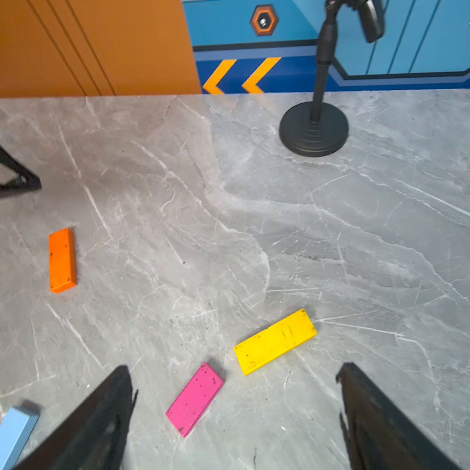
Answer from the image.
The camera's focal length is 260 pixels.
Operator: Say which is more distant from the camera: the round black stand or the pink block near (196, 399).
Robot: The round black stand.
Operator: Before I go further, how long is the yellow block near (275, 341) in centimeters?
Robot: Around 9.0cm.
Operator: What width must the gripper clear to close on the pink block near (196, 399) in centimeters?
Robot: Around 3.0cm.
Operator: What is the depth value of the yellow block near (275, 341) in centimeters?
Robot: Around 29.0cm.
